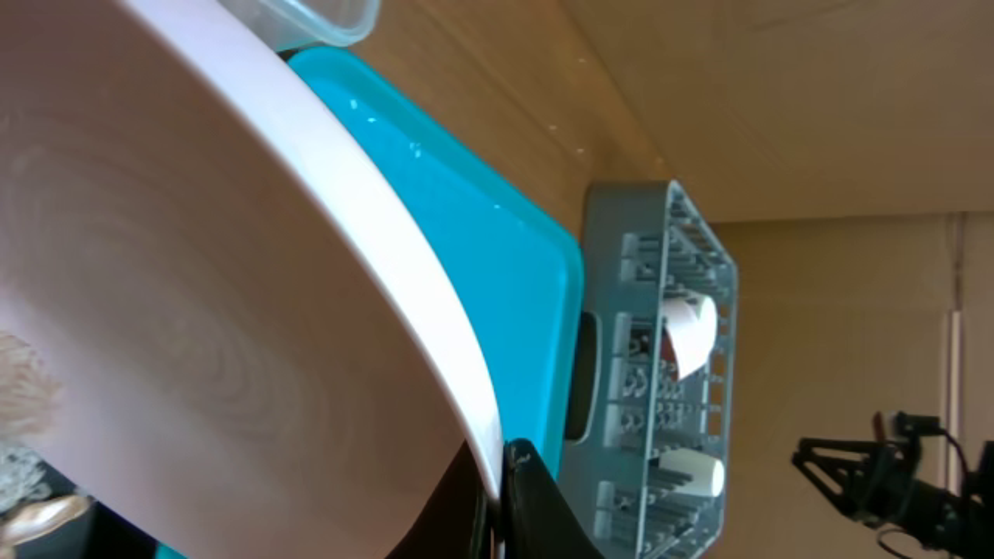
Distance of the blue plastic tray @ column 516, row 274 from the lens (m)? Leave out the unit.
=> 0.500
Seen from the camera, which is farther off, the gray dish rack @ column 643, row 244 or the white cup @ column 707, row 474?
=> white cup
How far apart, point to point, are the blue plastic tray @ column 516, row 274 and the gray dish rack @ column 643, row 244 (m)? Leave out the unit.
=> 0.179
